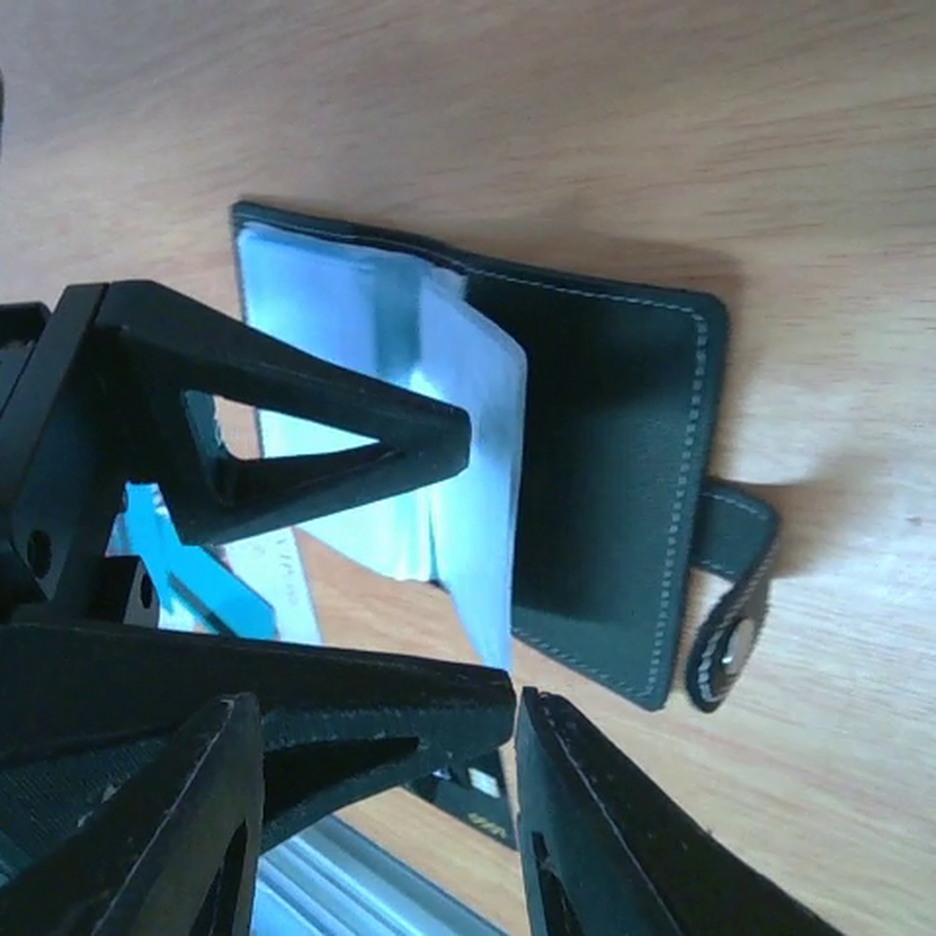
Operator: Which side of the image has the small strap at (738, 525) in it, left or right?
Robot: Right.
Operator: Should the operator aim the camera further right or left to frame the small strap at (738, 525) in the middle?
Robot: Right.
